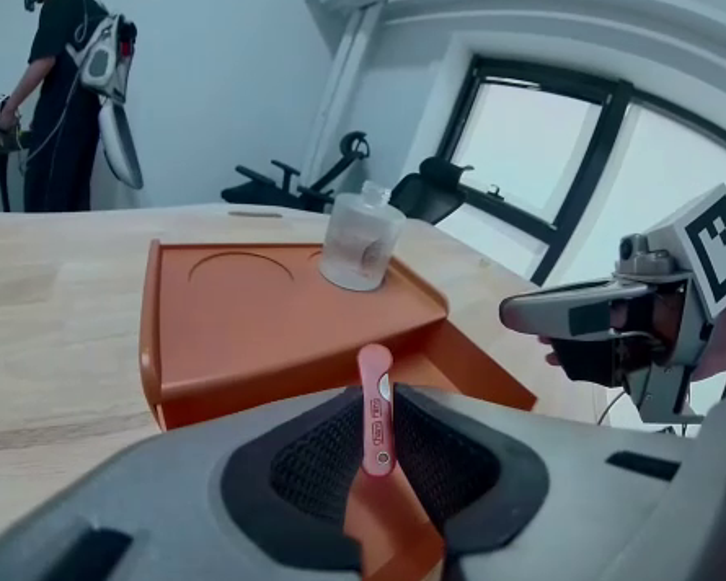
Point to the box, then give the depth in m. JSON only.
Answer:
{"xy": [248, 322], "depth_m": 0.148}

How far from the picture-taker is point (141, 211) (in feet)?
1.113

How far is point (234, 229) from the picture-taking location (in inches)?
15.57

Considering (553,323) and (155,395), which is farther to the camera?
(553,323)

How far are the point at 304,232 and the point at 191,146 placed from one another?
1.640 meters

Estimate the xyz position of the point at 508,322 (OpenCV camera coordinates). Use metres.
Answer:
(0.099, 0.023, 0.155)

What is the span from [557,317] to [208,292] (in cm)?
22.5

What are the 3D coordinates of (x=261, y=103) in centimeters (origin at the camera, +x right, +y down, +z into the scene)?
(-75.2, -134.7, 143.7)

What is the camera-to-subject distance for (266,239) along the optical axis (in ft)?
1.324

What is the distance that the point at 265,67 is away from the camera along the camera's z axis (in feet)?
4.200

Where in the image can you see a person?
[67, 74]

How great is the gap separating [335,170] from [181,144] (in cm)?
114.2

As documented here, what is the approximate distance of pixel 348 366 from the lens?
17.6 centimetres

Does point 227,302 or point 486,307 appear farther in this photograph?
point 486,307

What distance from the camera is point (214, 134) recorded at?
1394 mm

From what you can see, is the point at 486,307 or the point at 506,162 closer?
the point at 486,307

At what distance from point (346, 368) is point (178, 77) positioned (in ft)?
6.522

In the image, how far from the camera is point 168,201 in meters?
1.482

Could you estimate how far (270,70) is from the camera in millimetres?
1313
